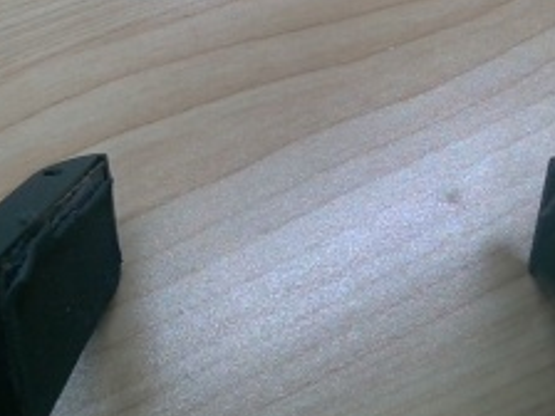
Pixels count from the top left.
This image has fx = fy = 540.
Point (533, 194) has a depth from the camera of 11 centimetres.
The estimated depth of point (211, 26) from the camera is 13 centimetres.
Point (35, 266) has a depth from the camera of 7 centimetres.
